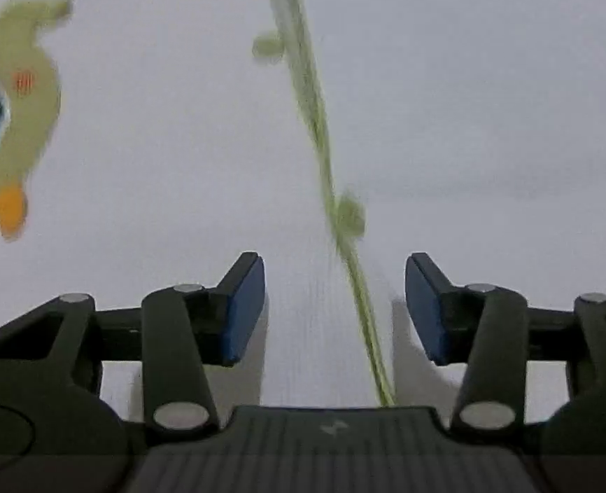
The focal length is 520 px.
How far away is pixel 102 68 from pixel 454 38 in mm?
198

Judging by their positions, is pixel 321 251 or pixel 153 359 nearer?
pixel 153 359

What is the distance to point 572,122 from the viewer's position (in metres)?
0.257

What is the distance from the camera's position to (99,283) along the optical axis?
19.7cm

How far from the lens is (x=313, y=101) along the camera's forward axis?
0.246 m

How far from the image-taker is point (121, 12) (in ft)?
0.865

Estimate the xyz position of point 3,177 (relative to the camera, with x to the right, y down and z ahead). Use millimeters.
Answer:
(-137, -26, 210)

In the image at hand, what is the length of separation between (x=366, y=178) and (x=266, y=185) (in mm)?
44

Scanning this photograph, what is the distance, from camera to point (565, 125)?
256 millimetres

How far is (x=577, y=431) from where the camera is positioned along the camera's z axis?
0.059 m

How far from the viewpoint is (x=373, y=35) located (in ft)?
0.888

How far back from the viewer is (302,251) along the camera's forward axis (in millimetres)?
212

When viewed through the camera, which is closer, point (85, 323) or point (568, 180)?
point (85, 323)

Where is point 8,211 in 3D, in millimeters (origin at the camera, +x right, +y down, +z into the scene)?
(-129, -10, 204)

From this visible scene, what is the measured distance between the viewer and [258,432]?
0.065 meters

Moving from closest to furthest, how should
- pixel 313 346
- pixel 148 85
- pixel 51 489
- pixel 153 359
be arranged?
pixel 51 489, pixel 153 359, pixel 313 346, pixel 148 85

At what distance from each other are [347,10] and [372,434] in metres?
0.268

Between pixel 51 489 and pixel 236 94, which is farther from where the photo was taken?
pixel 236 94

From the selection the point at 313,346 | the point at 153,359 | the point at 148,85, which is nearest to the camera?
the point at 153,359

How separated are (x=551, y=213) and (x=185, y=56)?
200 mm

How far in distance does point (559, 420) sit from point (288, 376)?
0.433 ft

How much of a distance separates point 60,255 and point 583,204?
242 millimetres

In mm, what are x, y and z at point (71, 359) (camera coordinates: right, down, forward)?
(-37, 19, 77)
